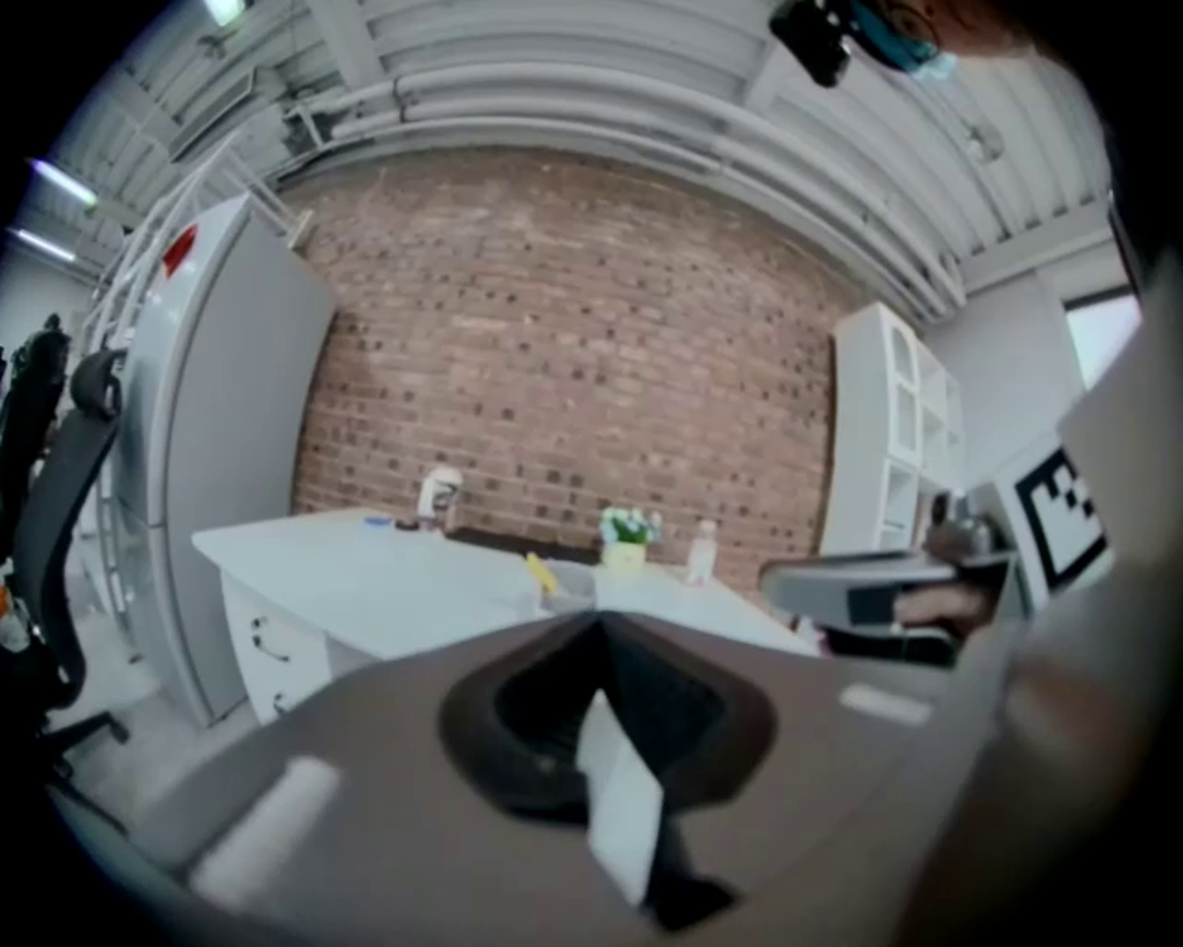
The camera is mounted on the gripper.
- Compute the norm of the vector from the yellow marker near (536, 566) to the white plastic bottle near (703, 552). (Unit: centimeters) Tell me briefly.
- 47.4 cm
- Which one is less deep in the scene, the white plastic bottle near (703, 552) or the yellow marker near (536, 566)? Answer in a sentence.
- The closer one is the yellow marker.
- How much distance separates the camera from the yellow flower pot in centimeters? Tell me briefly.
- 74.3 cm or so.
